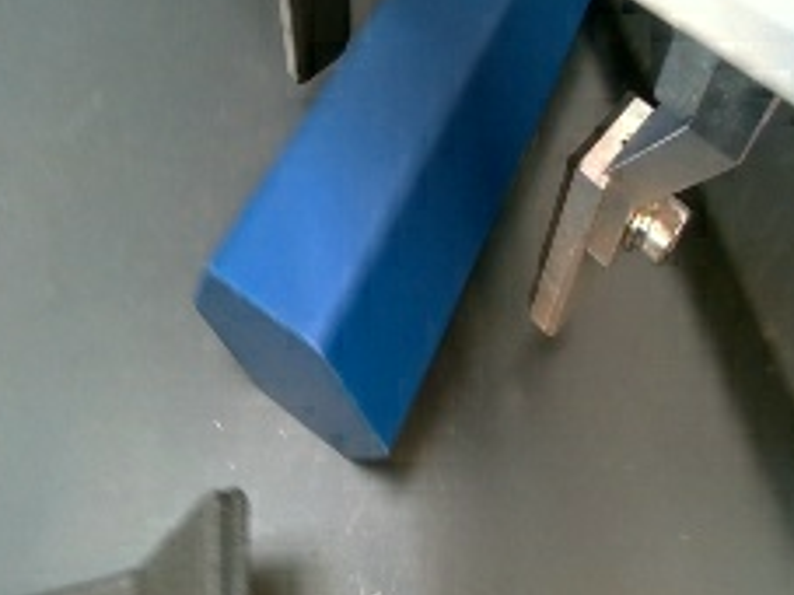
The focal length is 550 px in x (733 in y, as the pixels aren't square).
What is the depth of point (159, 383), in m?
0.141
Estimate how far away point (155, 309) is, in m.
0.150
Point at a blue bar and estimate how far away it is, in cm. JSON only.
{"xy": [337, 285], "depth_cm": 9.8}
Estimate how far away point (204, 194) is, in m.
0.165
